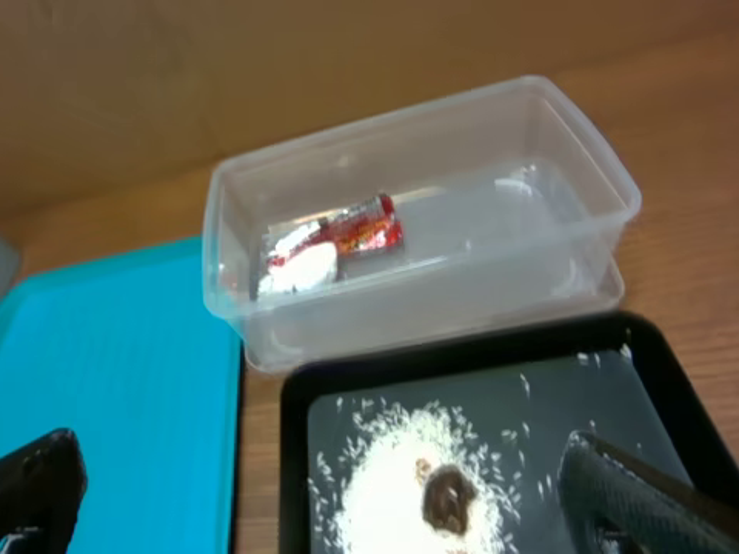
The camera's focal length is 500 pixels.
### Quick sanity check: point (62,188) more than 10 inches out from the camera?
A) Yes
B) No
A)

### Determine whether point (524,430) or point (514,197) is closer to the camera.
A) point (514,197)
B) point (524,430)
B)

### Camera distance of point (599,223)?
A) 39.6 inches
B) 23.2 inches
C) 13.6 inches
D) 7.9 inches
C)

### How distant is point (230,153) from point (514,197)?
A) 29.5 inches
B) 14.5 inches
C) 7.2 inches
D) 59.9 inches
B)

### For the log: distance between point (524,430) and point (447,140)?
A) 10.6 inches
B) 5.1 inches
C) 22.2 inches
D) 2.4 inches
A)

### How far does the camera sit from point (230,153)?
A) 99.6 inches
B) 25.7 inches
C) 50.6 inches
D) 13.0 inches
B)

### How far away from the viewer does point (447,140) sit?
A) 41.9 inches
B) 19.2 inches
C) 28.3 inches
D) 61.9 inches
B)

